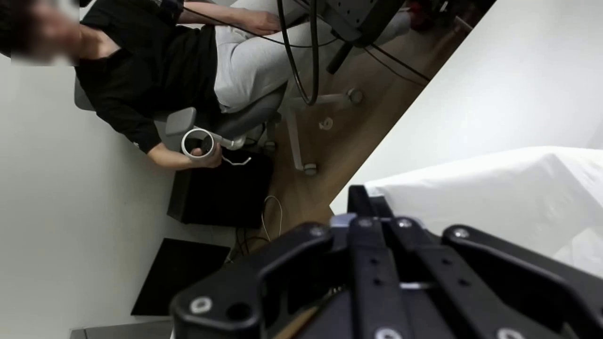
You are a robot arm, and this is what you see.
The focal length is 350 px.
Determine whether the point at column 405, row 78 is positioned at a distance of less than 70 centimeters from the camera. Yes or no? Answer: No
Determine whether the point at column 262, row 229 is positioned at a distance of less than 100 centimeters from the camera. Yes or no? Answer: No
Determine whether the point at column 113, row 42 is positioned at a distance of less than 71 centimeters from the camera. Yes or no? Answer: No
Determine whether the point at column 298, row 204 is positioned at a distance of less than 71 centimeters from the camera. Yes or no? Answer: No
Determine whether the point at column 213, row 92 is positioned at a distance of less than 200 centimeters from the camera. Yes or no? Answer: Yes
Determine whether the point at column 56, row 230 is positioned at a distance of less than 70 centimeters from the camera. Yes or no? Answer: No
